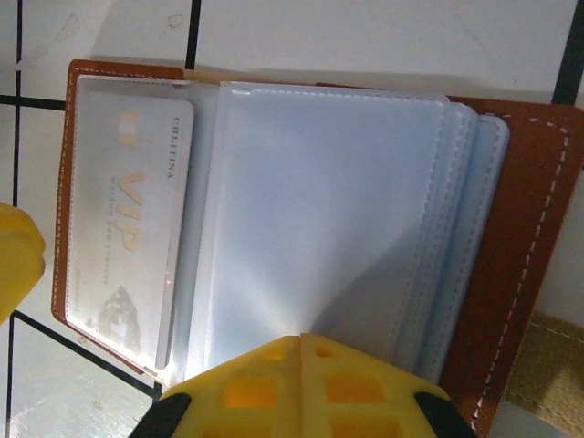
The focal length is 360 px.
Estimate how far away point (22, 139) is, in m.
0.16
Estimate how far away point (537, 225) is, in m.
0.07
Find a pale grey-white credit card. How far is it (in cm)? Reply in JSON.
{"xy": [132, 139], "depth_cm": 11.5}
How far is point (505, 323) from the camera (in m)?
0.07
